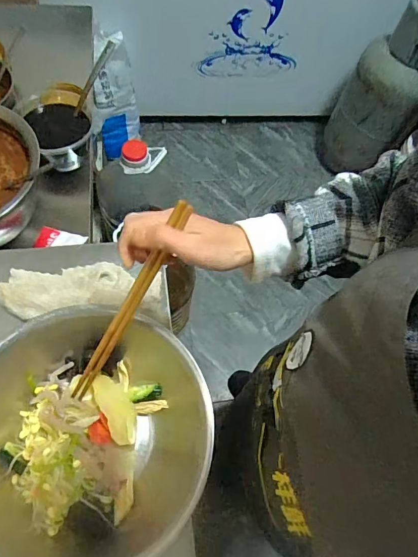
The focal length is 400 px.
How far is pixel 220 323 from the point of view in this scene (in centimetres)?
140.5

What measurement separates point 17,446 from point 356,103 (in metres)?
1.52

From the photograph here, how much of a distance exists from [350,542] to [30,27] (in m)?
1.48

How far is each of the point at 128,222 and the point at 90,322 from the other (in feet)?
0.66

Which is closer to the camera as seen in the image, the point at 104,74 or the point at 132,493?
the point at 132,493

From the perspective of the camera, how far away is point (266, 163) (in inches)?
74.06

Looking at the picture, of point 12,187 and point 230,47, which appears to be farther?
point 230,47

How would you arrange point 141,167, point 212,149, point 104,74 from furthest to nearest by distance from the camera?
point 212,149, point 104,74, point 141,167

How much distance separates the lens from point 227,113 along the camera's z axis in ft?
5.98

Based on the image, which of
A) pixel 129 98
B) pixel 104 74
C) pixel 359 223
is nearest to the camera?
pixel 359 223

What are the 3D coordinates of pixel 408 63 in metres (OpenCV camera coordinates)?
(0.679, -0.735, 1.349)

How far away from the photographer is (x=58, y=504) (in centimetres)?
44.6

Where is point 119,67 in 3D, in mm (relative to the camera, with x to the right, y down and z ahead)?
(-309, -726, 1346)

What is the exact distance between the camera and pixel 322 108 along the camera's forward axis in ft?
6.23

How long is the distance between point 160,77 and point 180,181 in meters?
0.43

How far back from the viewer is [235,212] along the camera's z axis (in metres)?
1.72

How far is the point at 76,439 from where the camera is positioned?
0.47 m

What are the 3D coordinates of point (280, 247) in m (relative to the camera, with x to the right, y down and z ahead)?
(0.069, -0.031, 0.388)

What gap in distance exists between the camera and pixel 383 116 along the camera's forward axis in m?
1.53

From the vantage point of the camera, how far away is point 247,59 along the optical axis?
157.4cm

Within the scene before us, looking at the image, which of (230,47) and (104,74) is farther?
(230,47)

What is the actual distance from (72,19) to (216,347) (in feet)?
3.72

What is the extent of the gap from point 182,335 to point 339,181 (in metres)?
1.04
